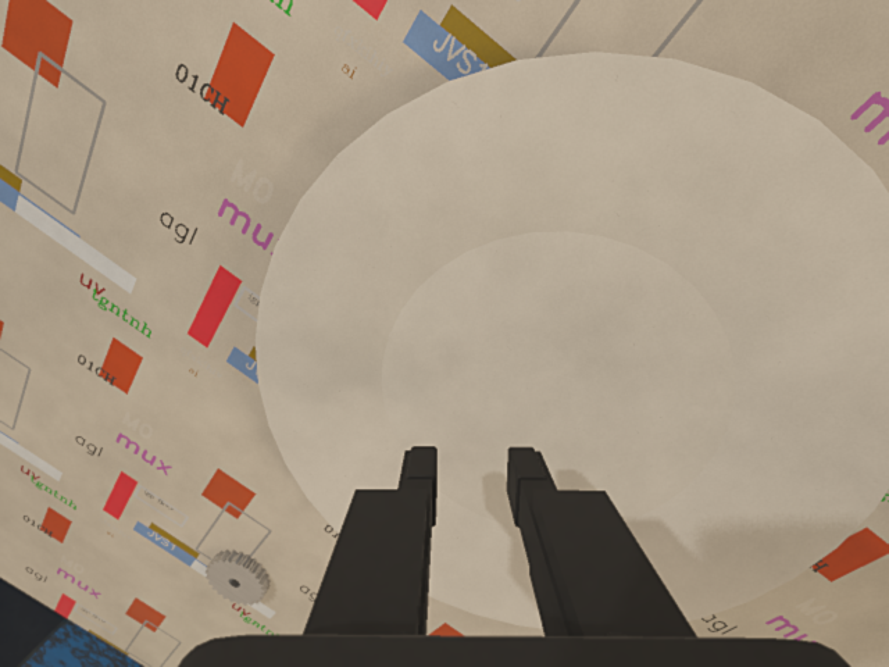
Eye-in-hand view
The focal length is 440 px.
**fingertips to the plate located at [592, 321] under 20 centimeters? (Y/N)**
Y.

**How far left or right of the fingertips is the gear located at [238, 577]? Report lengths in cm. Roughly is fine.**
Looks like 14 centimeters to the left.

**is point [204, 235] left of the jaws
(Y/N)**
Y.

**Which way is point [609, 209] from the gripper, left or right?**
Right, that's it.

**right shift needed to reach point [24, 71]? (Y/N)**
N.

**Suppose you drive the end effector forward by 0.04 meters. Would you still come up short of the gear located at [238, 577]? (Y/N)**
Y.

